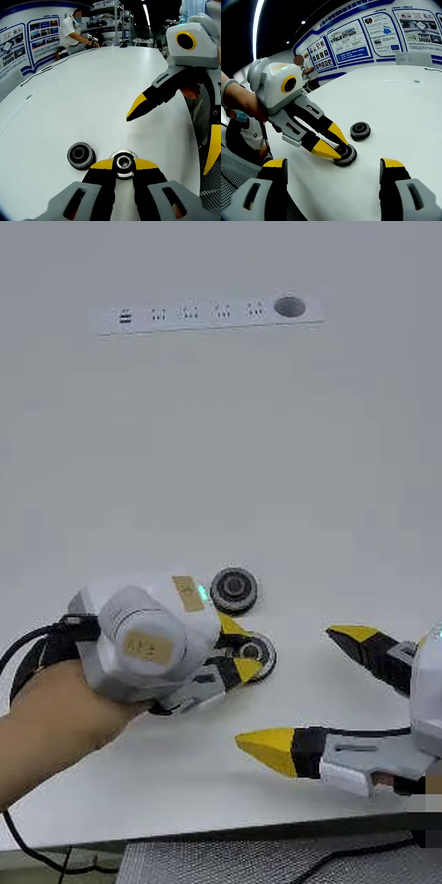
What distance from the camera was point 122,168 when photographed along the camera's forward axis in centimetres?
10.9

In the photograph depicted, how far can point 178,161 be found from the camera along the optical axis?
0.379 feet

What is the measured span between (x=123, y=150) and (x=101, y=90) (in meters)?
0.20

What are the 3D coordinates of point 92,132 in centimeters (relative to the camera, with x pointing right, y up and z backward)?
(-3.4, -4.1, -18.2)

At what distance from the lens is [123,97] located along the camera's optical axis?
25.4 cm

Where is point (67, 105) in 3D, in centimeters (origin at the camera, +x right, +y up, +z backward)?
(-11.7, 1.4, -25.7)

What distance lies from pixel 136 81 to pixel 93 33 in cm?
268.0

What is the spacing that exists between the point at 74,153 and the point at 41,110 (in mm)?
213

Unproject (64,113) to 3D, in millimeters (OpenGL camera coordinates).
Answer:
(-115, -8, -232)

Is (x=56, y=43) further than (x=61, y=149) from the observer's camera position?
Yes

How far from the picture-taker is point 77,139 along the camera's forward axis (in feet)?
0.57

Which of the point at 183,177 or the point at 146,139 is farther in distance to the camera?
the point at 146,139

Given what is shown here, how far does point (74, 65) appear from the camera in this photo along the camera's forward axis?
0.58 meters

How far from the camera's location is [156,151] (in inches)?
5.43

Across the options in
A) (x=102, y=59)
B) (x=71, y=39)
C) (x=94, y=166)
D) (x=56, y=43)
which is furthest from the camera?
(x=56, y=43)

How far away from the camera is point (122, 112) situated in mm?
213

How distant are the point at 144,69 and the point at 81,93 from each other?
304 mm

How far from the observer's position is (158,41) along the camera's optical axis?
135.42 inches

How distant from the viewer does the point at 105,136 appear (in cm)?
17.2

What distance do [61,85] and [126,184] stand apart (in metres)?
0.40

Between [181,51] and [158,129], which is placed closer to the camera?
[181,51]

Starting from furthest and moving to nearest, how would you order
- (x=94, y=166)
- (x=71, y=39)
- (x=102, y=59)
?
(x=71, y=39), (x=102, y=59), (x=94, y=166)
